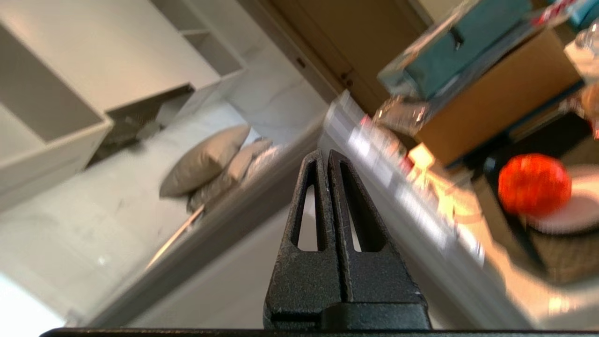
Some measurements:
Estimate the distance between the camera and pixel (74, 84). Measure in m. Just the number.
Answer: 1.23
2.9 m — is pixel (79, 183) closer than that to the camera? Reply YES or NO.
Answer: YES.
Depth estimate for pixel (13, 224), please. Measure in m. Just the number.
Answer: 1.12
Are the camera and pixel (34, 215) less than 2 m apart? Reply YES or NO.
Answer: YES.
Could you estimate how far pixel (47, 264) is from the camera, in m? Just the number.
Answer: 1.13
